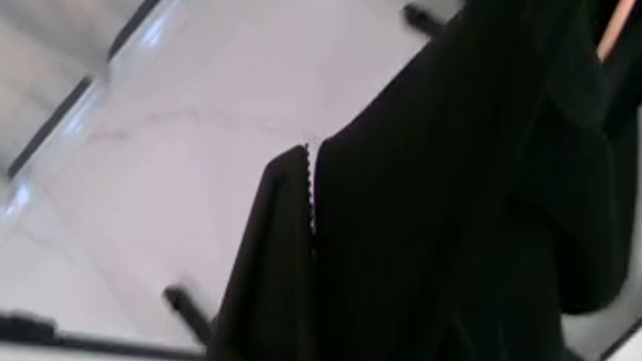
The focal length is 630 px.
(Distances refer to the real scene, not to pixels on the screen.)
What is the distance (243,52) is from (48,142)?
1.844 ft

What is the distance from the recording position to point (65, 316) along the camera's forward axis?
1315 mm

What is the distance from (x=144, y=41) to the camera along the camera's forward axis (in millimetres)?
1485

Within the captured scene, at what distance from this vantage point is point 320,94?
1.252 metres

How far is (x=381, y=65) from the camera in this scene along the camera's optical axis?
48.03 inches

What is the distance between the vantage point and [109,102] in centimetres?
146.7

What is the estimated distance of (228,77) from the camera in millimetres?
1352

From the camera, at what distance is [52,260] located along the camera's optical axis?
1383mm

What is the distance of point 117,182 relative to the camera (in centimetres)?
138.2

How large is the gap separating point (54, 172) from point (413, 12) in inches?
36.42

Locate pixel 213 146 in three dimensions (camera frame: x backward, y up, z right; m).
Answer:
(-1.309, 0.073, -0.233)

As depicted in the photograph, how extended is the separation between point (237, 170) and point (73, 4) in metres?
0.575

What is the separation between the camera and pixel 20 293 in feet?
4.557

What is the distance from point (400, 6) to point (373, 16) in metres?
0.055

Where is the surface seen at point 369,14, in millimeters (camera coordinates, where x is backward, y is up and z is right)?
(-1266, 335, 95)

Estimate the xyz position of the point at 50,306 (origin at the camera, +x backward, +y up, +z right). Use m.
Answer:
(-1.340, -0.286, -0.612)

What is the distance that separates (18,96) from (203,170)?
52.7cm
